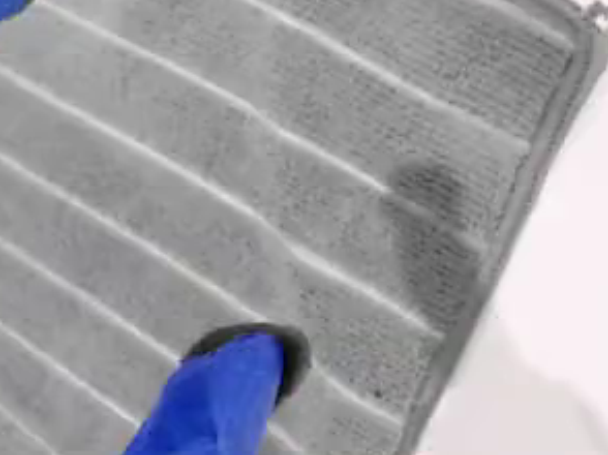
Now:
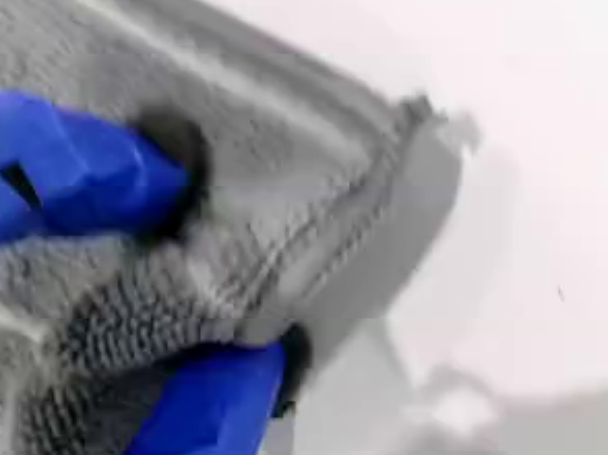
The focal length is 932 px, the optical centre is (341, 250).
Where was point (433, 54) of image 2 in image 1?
out of view
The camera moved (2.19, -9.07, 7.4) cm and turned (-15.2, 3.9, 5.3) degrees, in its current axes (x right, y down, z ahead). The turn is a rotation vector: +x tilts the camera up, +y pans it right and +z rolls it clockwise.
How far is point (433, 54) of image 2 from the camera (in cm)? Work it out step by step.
Match in image 1: out of view, so can't triangulate
Depth ≈ 10.8 cm
